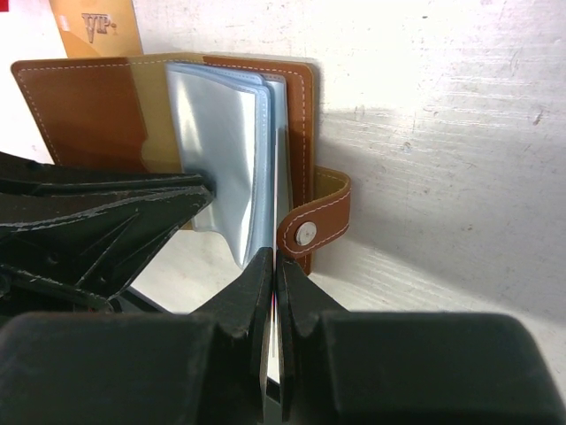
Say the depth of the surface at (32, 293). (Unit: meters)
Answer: 0.166
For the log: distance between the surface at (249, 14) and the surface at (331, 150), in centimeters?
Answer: 6.2
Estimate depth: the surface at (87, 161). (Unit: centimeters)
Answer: 19.2
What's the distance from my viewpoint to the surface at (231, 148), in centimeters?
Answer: 16.5
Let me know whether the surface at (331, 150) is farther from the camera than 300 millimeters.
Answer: no
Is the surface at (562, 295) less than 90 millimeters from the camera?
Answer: no
